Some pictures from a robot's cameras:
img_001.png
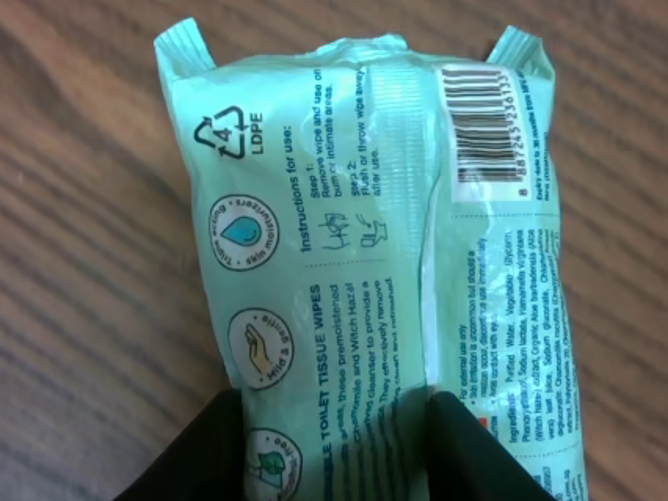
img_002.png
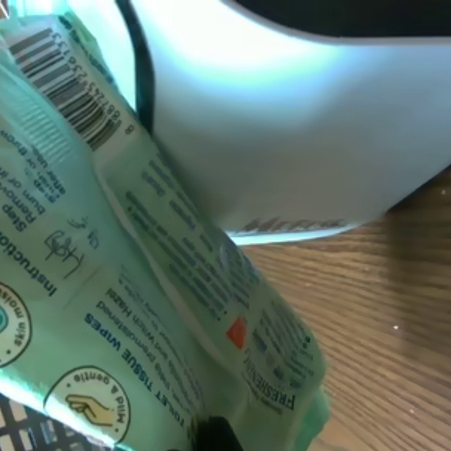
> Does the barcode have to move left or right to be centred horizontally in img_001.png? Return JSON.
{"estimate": "left"}
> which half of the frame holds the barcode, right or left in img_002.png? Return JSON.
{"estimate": "left"}
